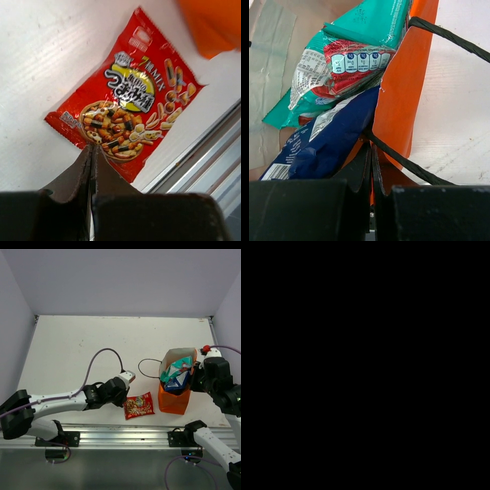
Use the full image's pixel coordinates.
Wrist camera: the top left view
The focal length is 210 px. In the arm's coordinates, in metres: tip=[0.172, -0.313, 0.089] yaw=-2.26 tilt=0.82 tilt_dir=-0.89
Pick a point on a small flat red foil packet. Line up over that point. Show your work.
Small flat red foil packet: pixel (129, 106)
Where the gripper would land: (84, 135)
Error right in the image ≈ 0.045 m
Error up in the image ≈ 0.029 m
Image right, in the arm's axes = (cos(yaw), sin(yaw)) = (cos(-2.26), sin(-2.26)) = (-0.636, -0.772)
Image up, in the arm's axes = (-sin(yaw), cos(yaw)) = (0.772, -0.636)
Move = error right × image right + error up × image up = 0.045 × (-0.636, -0.772) + 0.029 × (0.772, -0.636) = (-0.006, -0.053) m
Target = tip + move = (0.172, -0.313) + (-0.006, -0.053) = (0.166, -0.366) m
Length of the move = √((-0.006)² + (-0.053)²) = 0.053 m
Already lined up (within 0.02 m)? 0.053 ≥ 0.02, so no
